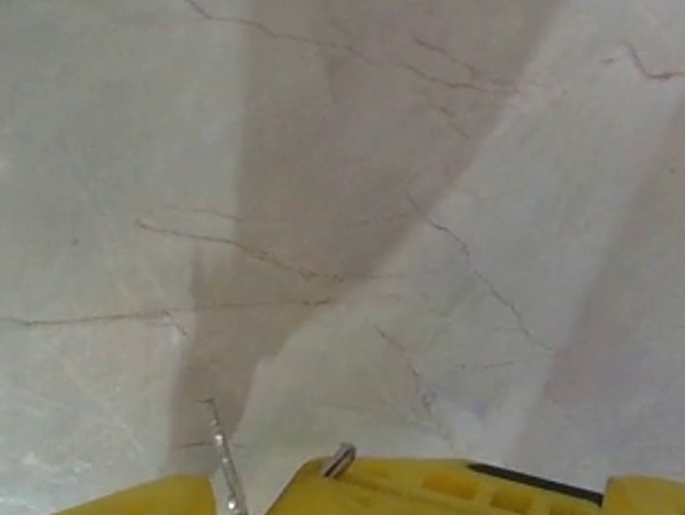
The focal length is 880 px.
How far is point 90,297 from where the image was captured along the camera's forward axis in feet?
0.423

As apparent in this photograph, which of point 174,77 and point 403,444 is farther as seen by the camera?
point 403,444

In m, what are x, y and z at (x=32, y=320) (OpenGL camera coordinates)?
(-0.043, -0.008, -0.126)

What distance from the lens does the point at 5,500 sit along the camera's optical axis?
0.483ft

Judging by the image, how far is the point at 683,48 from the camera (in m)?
0.179

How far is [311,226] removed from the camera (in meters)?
0.147

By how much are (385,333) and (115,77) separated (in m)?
0.091

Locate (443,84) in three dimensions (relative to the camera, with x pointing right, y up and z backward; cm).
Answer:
(1.7, 2.8, -14.3)

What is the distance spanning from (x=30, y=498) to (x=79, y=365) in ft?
0.095

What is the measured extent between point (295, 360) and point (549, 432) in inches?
5.36

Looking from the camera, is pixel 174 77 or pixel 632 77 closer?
pixel 174 77

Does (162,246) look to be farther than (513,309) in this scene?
No

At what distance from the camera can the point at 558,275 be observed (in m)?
0.211

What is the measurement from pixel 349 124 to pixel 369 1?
2.1 centimetres

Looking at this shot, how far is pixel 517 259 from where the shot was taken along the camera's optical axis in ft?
0.639

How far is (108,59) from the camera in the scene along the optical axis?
0.346 ft

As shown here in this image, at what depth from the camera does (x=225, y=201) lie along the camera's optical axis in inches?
5.20
